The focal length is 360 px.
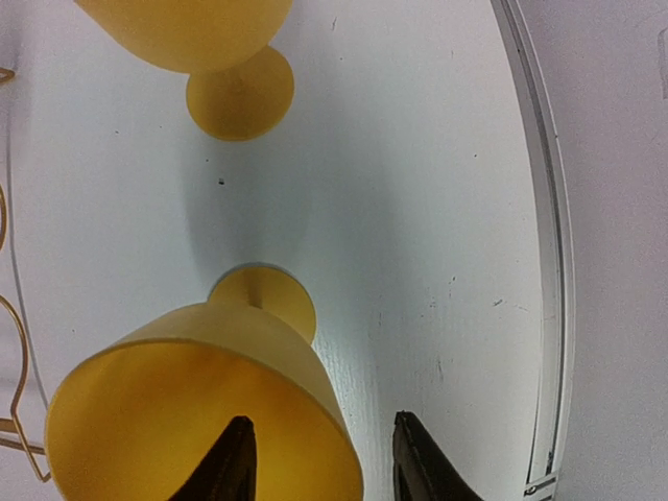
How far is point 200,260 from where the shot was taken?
226 millimetres

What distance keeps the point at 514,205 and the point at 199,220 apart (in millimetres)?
223

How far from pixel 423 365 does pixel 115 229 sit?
238mm

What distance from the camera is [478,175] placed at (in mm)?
238

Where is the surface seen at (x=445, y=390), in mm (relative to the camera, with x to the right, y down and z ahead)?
(89, 105, 246)

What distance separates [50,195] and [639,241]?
1.421 ft

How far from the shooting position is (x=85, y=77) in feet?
0.685

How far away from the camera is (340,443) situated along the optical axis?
0.072 meters

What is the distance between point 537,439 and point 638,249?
7.90 inches

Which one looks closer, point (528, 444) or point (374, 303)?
point (374, 303)

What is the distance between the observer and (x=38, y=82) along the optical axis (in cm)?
20.4

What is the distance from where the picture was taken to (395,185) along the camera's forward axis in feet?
0.765

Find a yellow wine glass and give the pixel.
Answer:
(158, 419)

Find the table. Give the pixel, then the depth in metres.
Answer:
[418,209], 0.235 metres

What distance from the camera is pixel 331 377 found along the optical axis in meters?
0.238

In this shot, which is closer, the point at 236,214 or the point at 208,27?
the point at 208,27

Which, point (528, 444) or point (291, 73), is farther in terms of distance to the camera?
point (528, 444)

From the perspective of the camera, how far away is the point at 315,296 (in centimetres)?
23.3

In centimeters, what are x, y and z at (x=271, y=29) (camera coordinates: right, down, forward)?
(-2.1, -8.3, 11.6)
